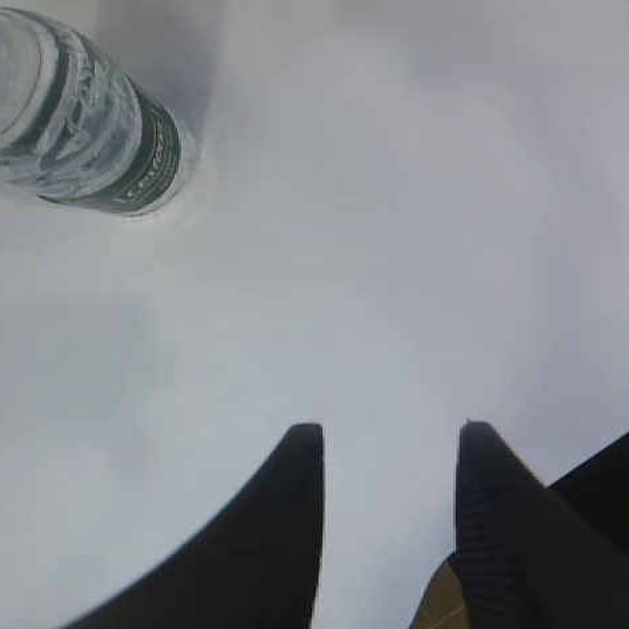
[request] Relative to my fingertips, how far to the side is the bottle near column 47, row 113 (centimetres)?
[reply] left by 10.9 cm
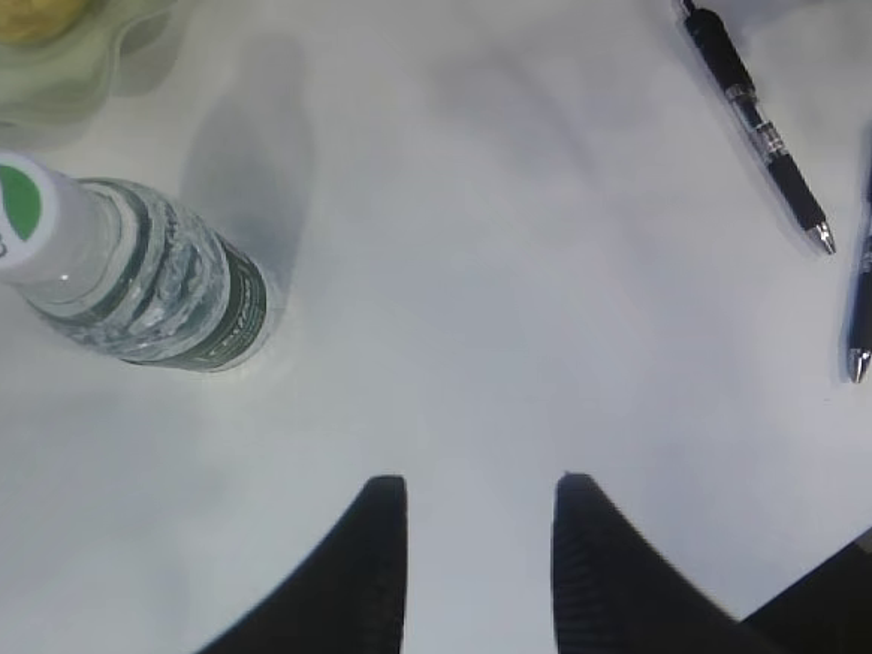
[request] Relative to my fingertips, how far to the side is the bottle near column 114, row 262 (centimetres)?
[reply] left by 11.0 cm
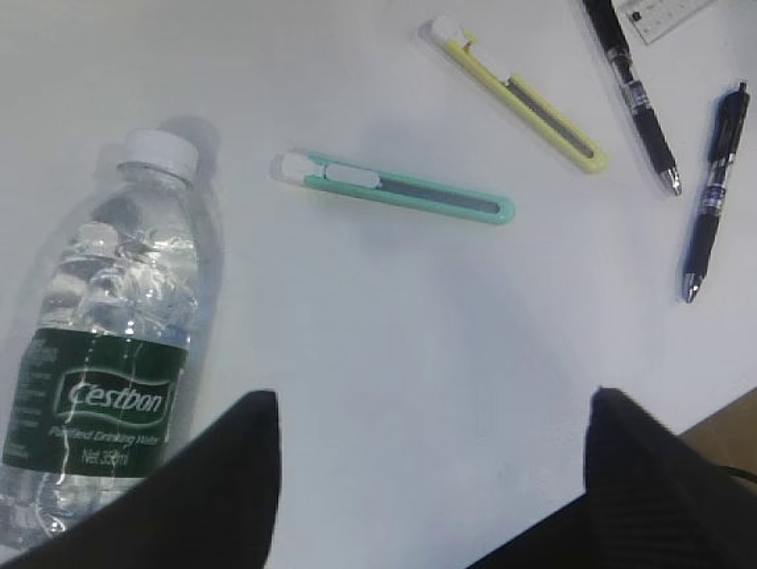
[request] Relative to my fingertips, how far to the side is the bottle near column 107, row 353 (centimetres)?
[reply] left by 12.8 cm
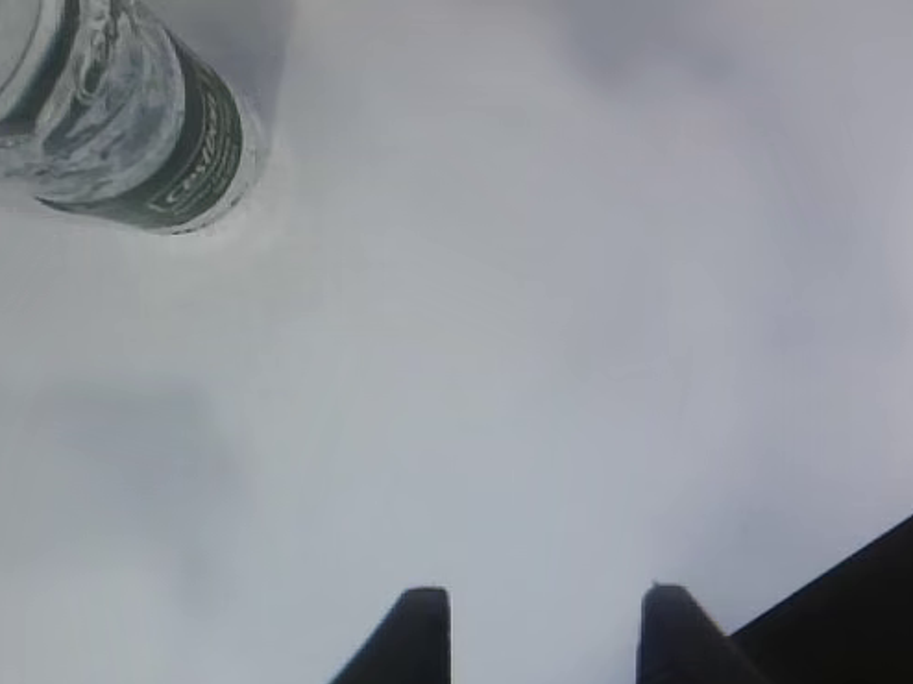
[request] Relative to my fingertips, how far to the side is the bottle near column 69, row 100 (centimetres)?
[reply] left by 10.8 cm
